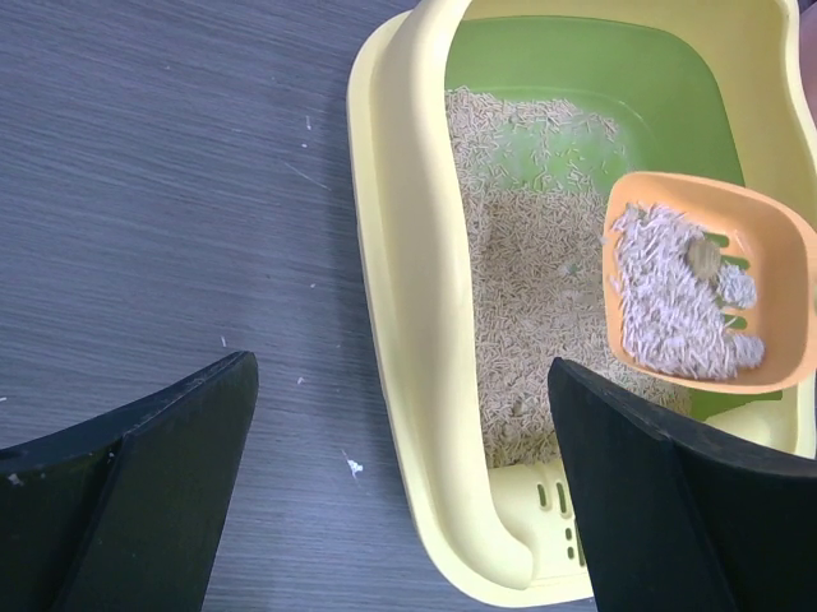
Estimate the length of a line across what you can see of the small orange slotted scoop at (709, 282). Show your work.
True span: about 9.7 cm
Opposite edges: (709, 180), (709, 390)
Span in pixels = 390 - 180 = 210 px
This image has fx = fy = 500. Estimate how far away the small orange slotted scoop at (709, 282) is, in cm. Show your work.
Depth = focal length * true span / span in pixels = 500 * 9.7 / 210 = 23.1 cm
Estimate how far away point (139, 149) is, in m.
0.326
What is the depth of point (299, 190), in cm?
34.9
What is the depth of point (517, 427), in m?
0.351
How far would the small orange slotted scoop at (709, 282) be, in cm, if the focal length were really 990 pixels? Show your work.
Depth = focal length * true span / span in pixels = 990 * 9.7 / 210 = 45.7 cm
